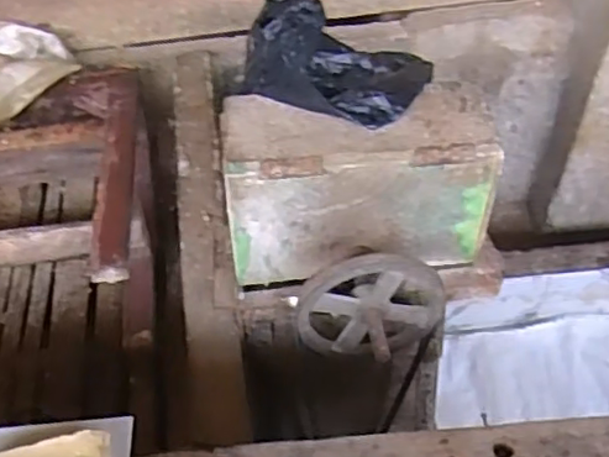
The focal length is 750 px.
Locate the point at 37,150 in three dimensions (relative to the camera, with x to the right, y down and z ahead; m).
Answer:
(-0.534, -0.157, 1.524)

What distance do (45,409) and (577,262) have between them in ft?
3.874

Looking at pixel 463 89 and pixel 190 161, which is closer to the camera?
pixel 463 89

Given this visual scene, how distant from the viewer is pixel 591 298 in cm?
174.8

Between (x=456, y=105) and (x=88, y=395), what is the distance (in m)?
0.732

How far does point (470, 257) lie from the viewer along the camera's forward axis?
108.2cm

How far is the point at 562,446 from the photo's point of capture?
0.717 m

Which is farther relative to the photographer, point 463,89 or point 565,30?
point 565,30

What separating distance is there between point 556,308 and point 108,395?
1062mm

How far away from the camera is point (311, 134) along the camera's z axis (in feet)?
3.066

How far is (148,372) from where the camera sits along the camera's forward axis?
4.022ft

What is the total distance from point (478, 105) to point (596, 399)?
955 mm

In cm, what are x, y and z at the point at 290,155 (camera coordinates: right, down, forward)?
(-1.6, -8.9, 91.7)

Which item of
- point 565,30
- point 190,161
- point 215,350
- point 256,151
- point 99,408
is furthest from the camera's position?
point 565,30

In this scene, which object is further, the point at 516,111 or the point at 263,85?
the point at 516,111

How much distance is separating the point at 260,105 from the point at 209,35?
74.6cm

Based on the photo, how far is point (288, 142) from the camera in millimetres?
928

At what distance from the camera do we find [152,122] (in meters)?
1.633

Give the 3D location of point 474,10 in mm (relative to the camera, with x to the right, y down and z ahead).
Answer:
(399, -510, 1767)

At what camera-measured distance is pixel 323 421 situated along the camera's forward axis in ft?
3.931

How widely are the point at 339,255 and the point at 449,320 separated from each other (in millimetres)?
756

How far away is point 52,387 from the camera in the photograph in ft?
4.050

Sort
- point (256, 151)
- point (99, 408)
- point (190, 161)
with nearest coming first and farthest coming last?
point (256, 151) < point (99, 408) < point (190, 161)
